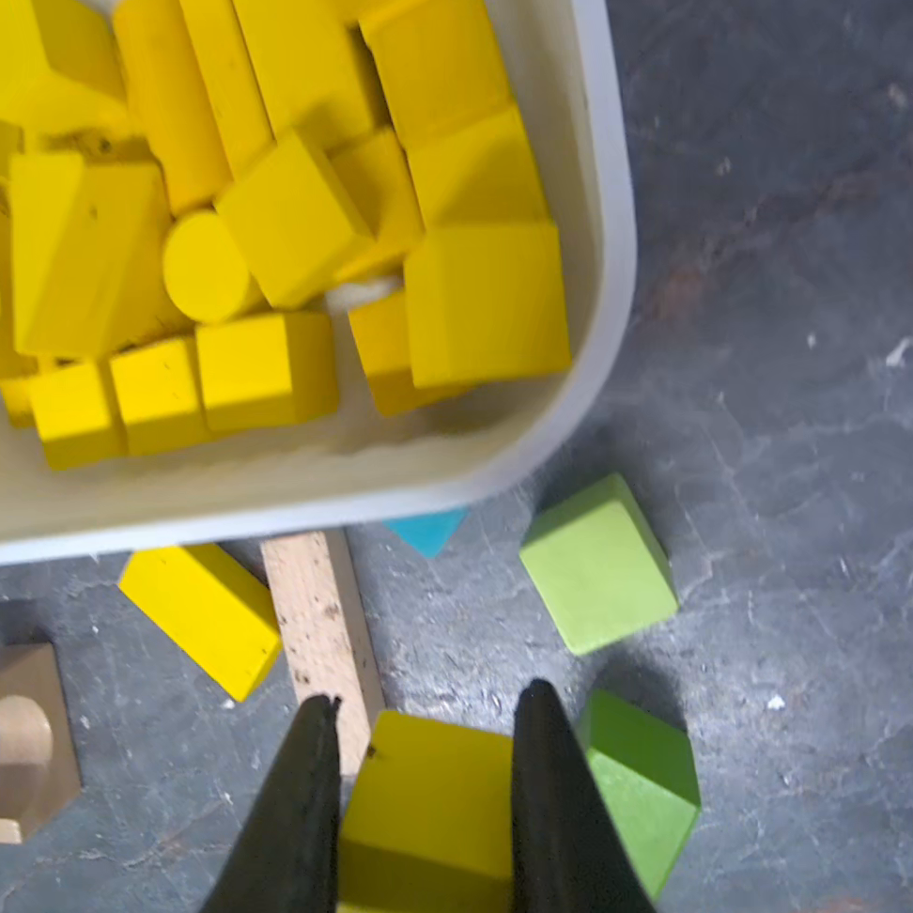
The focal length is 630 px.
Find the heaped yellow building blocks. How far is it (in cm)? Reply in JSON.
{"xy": [286, 230], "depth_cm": 17.2}
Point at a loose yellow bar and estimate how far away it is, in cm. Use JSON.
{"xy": [203, 616], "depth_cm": 21.9}
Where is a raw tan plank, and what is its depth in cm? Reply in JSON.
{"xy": [320, 620], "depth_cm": 20.4}
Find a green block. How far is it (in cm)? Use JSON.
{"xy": [637, 796], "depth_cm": 16.2}
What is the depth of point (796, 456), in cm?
17.2
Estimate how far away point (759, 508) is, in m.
0.176
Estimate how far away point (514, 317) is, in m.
0.136
